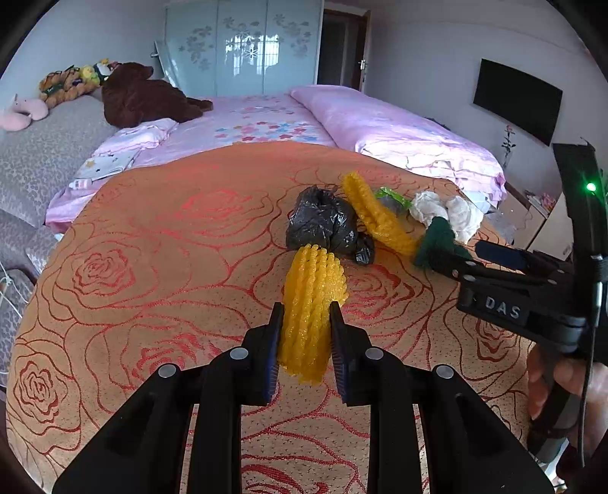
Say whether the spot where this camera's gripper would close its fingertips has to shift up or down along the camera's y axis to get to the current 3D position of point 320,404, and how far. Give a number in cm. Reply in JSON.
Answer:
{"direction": "down", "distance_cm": 5.0}

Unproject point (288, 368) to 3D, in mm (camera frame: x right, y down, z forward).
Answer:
(-6, 47, 87)

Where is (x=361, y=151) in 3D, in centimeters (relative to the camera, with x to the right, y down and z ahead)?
(16.4, -28.6, 60.5)

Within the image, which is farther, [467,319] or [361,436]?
[467,319]

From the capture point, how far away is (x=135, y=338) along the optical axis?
121mm

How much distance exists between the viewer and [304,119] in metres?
1.037

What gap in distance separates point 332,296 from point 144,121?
1.361 metres

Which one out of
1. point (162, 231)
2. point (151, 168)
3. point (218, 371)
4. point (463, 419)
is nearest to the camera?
point (463, 419)

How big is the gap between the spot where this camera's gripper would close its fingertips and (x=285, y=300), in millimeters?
22

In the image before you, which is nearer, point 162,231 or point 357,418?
point 357,418

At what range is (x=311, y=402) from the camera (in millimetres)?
112

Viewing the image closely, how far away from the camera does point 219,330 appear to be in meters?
0.138

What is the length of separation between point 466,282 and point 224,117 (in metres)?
1.340

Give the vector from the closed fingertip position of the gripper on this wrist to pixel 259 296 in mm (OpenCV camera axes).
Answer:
(-31, -5, 30)

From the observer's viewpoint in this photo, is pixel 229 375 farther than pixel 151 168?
No

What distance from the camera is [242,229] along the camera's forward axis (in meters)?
0.208

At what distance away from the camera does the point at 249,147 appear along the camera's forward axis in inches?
15.32

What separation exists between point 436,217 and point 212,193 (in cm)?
23.3

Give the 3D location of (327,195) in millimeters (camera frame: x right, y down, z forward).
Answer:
(17, -42, 170)

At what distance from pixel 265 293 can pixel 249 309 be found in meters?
0.017

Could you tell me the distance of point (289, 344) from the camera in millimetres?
93

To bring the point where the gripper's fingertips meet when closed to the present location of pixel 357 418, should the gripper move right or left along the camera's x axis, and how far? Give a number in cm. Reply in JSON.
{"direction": "right", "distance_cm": 3.1}

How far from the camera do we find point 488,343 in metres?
0.140

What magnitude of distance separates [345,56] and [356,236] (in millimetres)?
4008

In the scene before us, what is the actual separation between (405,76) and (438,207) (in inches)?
133.40

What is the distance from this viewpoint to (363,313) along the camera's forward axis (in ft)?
0.519

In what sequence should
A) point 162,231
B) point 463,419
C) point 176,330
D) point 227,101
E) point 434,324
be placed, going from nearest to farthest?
1. point 463,419
2. point 176,330
3. point 434,324
4. point 162,231
5. point 227,101
